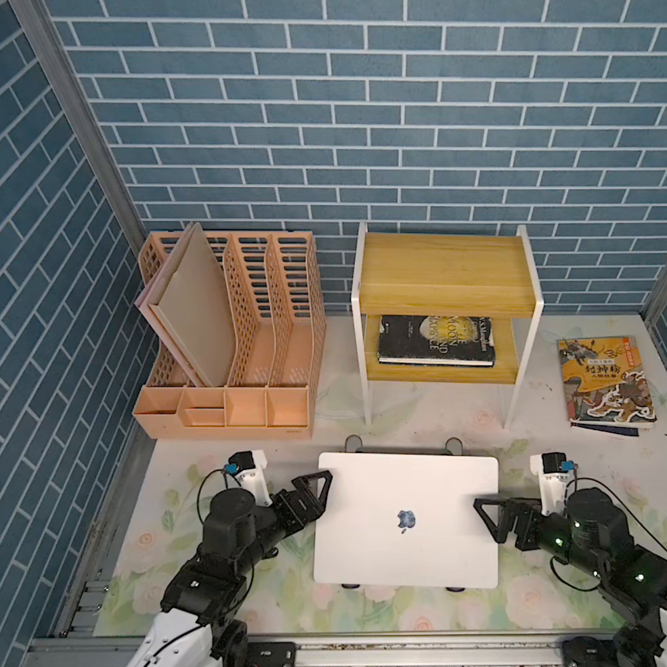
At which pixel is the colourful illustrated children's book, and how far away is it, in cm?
(605, 382), 108.6 cm
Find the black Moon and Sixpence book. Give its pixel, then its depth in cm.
(437, 341), 93.7 cm
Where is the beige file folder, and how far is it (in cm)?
(194, 304), 99.3 cm
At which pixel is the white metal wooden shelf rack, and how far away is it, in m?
(395, 274), 0.836 m
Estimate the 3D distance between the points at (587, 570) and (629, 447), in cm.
41.8
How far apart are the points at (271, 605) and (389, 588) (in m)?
0.194
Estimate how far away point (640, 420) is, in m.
1.015
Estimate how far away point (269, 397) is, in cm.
98.8
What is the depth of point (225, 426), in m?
0.975
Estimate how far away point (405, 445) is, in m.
1.010
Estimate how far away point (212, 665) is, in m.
0.620
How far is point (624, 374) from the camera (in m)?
1.088
